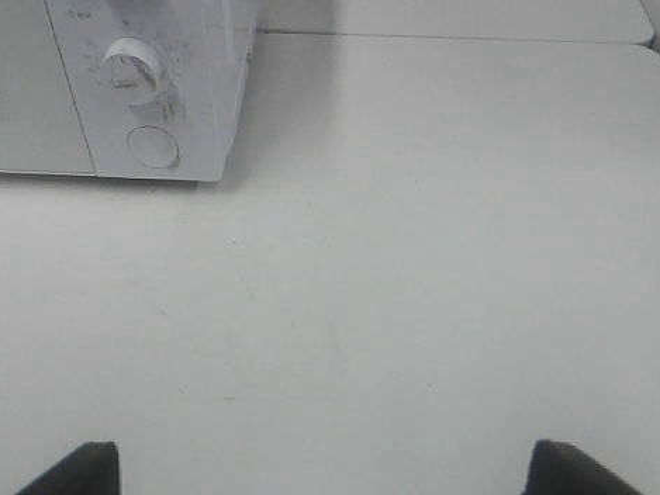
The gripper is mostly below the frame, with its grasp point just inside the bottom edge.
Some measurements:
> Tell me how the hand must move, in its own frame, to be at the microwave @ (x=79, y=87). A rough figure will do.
Left 152 mm / up 44 mm / forward 387 mm.
